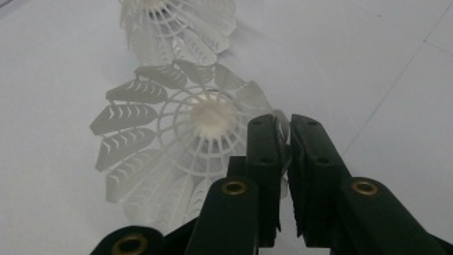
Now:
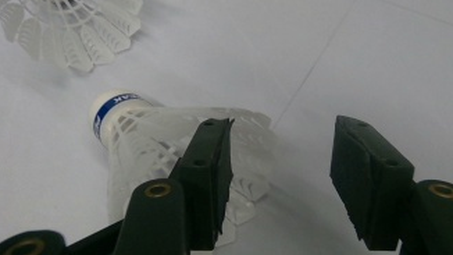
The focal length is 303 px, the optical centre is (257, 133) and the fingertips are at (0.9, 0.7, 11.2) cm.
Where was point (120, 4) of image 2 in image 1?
[212, 24]
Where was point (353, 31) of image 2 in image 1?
[416, 77]
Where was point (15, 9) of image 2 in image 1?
[130, 20]
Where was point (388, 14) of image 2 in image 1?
[448, 65]
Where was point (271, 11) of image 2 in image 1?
[344, 48]
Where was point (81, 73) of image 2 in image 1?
[170, 81]
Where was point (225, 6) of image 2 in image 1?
[303, 36]
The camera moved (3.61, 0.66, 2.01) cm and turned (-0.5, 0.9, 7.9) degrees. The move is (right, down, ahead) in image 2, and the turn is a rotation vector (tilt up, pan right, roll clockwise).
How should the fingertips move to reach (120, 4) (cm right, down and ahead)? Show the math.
Match in image 1: (212, 24)
Lens distortion: small
Without the rotation = (212, 24) rotated by (0.5, -0.9, -7.9) degrees = (192, 28)
Disparity in x = 192 − 120 = 72 px
Pixels from centre = 192 − 257 = -65 px
Depth = (focal length × move right − pixels from centre × move ahead) ÷ disparity = (303 × 3.61 − (-65) × 2.01) ÷ 72 = (1093.83 − (-130.65)) ÷ 72 = 1224.48 ÷ 72 = 17.0 cm
Right of the camera ≈ -7.8 cm
Down from the camera ≈ -7.2 cm
From the fingertips = (right, down, depth) − fingertips = (-7.8, -7.2, 17.0) − (0.9, 0.7, 11.2) = (-8.7, -7.9, 5.8) cm
Is that point where the fingertips would close? no
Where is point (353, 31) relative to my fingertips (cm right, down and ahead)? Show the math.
Match in image 1: (416, 77)
Lens distortion: small
Without the rotation = (416, 77) rotated by (0.5, -0.9, -7.9) degrees = (401, 54)
Disparity in x = 401 − 353 = 48 px
Pixels from centre = 401 − 257 = 144 px
Depth = (focal length × move right − pixels from centre × move ahead) ÷ disparity = (303 × 3.61 − 144 × 2.01) ÷ 48 = (1093.83 − 289.44) ÷ 48 = 804.39 ÷ 48 = 16.8 cm
Right of the camera = (x − centre x) × depth ÷ focal length = (353 − 257) × 16.8 ÷ 303 = 5.3 cm
Down from the camera = (y − centre y) × depth ÷ focal length = (31 − 133) × 16.8 ÷ 303 = -5.7 cm
From the fingertips = (right, down, depth) − fingertips = (5.3, -5.7, 16.8) − (0.9, 0.7, 11.2) = (4.4, -6.4, 5.6) cm
Is that point where the fingertips would close? no
